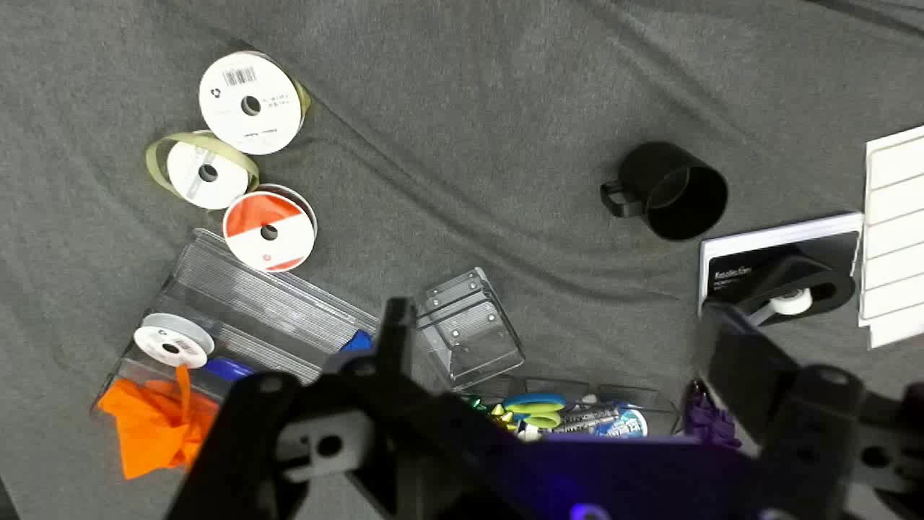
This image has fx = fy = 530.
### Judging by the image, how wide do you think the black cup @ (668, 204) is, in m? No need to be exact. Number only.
0.12

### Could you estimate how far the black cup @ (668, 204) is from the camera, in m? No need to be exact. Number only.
0.62

